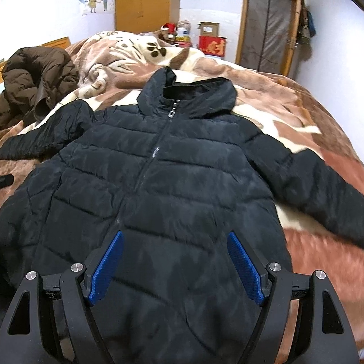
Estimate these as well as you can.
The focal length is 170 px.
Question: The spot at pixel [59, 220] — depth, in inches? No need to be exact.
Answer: I'd say 9in.

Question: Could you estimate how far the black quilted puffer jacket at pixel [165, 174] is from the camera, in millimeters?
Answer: That's 302mm.

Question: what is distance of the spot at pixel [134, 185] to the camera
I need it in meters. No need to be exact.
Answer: About 0.29m.

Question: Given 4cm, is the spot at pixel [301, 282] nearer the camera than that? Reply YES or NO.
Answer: NO.

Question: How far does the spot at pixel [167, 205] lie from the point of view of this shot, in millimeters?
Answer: About 254mm from the camera.

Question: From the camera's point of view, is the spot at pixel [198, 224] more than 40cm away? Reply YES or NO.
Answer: NO.

